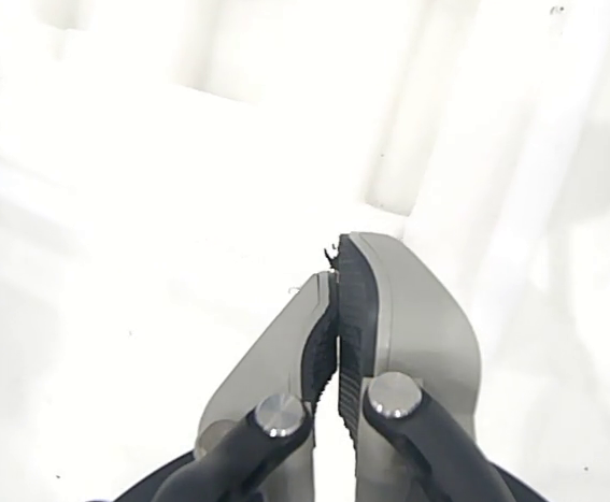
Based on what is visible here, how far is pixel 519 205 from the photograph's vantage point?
17.4 centimetres

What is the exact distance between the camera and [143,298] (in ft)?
0.929

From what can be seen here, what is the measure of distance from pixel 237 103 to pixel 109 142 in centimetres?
6.5

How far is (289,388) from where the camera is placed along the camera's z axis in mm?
94

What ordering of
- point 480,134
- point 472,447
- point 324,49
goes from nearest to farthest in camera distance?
point 472,447 → point 480,134 → point 324,49

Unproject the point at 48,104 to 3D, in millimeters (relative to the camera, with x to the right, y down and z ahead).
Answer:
(-122, -69, 252)

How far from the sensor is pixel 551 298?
0.202m

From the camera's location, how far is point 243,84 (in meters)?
0.222

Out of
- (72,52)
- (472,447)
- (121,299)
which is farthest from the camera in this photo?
(121,299)

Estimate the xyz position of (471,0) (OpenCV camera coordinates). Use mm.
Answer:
(58, -90, 181)

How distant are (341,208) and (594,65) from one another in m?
0.102

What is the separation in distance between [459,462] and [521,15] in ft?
0.521

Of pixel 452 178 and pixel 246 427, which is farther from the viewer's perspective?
pixel 452 178

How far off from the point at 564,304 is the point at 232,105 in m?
0.160

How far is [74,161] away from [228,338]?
0.110 m

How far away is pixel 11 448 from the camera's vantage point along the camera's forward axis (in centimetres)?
33.2

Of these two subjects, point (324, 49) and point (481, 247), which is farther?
point (324, 49)

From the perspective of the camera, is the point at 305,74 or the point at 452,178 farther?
the point at 305,74

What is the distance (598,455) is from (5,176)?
11.82 inches

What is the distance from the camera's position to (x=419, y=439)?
0.076 metres

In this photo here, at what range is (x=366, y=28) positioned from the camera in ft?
0.643

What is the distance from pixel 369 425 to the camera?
82mm

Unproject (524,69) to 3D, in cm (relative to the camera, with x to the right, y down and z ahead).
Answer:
(7.4, -6.3, 17.2)
